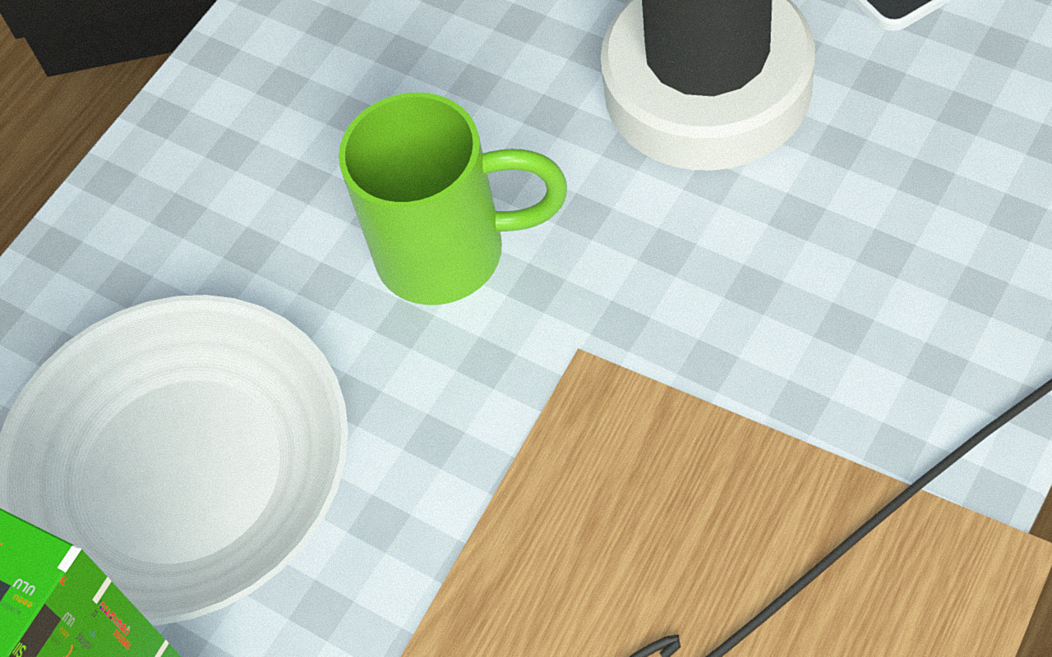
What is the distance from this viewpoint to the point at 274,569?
2.272ft

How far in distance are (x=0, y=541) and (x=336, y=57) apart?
413 millimetres

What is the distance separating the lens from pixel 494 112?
0.836m

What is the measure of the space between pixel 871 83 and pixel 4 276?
18.07 inches

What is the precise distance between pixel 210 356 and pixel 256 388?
0.029 meters

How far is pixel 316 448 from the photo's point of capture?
2.395 ft

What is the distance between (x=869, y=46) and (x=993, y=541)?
0.281 m

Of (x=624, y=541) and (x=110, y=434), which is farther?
(x=110, y=434)

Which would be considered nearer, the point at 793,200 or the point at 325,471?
the point at 325,471

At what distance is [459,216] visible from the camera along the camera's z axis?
2.383 feet

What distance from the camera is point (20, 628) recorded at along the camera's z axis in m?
0.507

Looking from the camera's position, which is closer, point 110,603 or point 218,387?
point 110,603

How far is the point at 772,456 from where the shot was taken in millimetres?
719

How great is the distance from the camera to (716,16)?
731mm

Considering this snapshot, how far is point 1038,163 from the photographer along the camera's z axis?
2.571 feet

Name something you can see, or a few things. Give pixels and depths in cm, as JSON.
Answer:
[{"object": "plate", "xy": [179, 449], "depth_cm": 75.0}]

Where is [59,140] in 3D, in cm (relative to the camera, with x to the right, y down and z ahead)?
(-49.3, -19.9, 167.3)

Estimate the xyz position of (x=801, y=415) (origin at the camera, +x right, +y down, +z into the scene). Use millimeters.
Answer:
(127, 40, 729)
